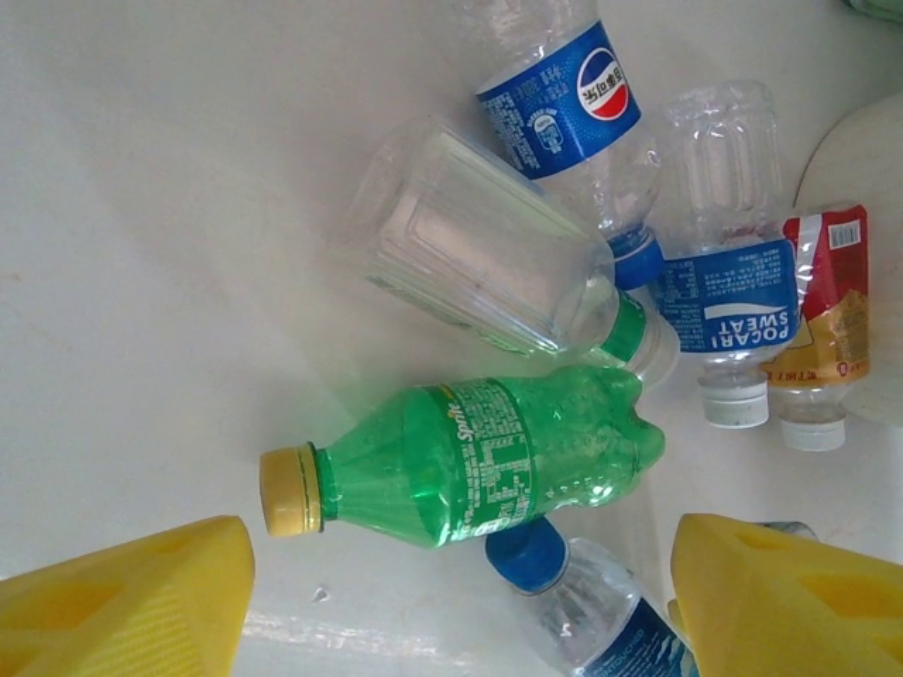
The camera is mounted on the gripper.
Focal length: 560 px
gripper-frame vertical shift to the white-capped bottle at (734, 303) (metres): 0.022 down
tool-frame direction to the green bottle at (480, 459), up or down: down
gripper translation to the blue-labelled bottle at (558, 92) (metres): 0.038 to the right, 0.065 up, 0.162 forward
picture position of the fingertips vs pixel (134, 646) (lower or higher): higher
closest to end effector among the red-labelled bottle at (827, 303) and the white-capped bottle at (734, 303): white-capped bottle
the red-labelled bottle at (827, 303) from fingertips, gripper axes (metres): 0.186 to the right, 0.032 down, 0.189 forward
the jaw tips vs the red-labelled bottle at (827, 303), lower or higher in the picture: lower
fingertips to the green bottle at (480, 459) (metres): 0.103
